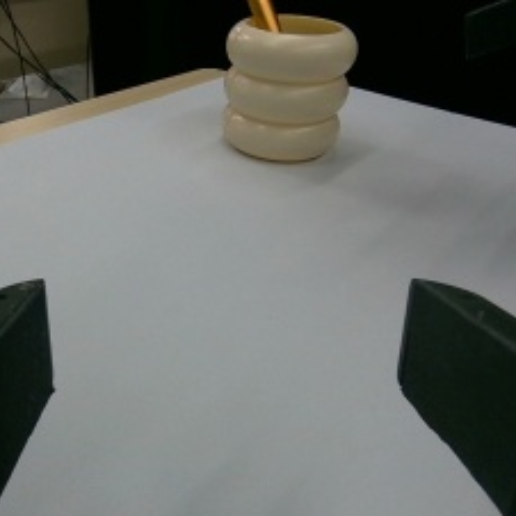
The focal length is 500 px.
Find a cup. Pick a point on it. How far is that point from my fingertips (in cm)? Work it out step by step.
Where the fingertips would meet: at (229, 307), depth ≈ 11.4 cm
Cup: at (286, 85), depth ≈ 38.1 cm
Forward = object depth - fingertip depth = 38.1 - 11.4 = 26.7 cm
Right of the fingertips ≈ 6.7 cm
Down from the fingertips ≈ -15.3 cm
Total distance = sqrt(forward^2 + right^2 + down^2) = sqrt(26.7^2 + 6.7^2 + (-15.3)^2) = 31.5 cm
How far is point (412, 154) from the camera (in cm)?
46.1
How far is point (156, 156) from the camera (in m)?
0.427
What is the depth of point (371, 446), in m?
0.207
